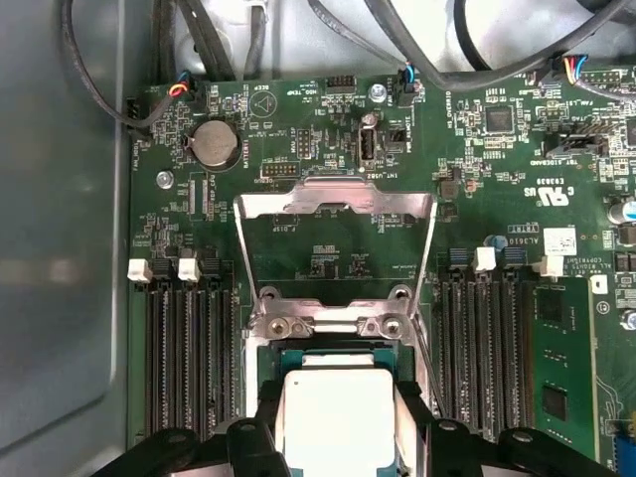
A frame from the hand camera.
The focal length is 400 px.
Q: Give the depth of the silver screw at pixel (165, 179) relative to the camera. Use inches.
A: 6.8
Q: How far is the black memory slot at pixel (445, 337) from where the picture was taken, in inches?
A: 6.4
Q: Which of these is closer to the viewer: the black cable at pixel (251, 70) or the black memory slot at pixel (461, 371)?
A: black memory slot
